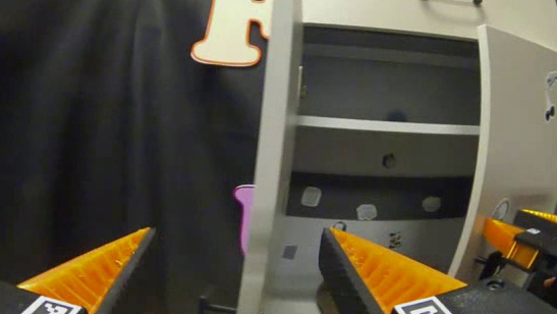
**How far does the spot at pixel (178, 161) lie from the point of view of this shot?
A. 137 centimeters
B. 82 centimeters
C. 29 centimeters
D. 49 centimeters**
B

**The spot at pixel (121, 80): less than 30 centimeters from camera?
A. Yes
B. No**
B

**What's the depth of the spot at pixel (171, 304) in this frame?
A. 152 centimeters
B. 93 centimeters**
B

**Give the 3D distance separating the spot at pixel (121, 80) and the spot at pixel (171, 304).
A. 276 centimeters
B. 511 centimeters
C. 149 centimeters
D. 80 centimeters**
D

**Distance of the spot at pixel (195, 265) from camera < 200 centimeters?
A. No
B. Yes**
B

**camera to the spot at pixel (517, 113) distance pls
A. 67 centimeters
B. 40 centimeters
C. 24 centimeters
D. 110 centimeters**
B

